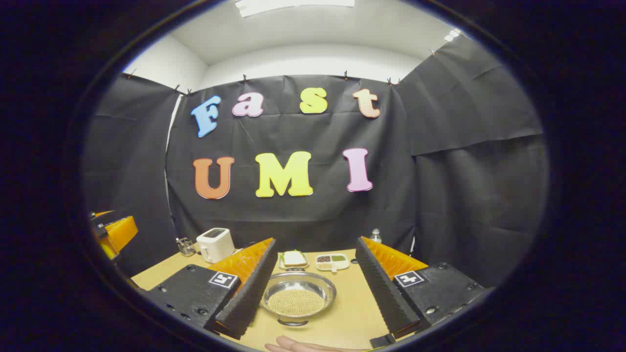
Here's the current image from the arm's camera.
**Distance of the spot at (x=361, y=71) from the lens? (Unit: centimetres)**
110.0

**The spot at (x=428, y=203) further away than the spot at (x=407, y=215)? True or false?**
false

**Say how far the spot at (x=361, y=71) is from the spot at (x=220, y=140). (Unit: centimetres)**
140.7

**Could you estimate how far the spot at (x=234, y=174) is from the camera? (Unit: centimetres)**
92.3

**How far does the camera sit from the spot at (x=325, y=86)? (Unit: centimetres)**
102.7

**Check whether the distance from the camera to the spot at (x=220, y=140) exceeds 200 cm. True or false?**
false

